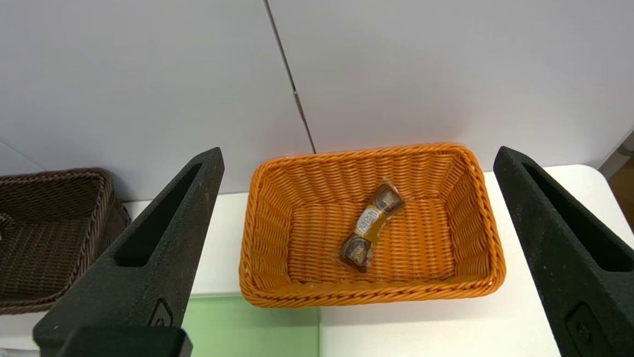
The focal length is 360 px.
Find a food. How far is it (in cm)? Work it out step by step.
Pixel: (370, 227)
Edge pixels: (349, 266), (395, 187)
Span in the image = √((395 - 349)² + (266 - 187)²) = 91 px
Physical span ≈ 12.0 cm
Distance = focal length × physical span / span in the image = 360 × 12.0 / 91 = 47.5 cm
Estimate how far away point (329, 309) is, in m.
0.464
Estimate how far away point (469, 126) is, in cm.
44.8
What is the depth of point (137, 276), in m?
0.069
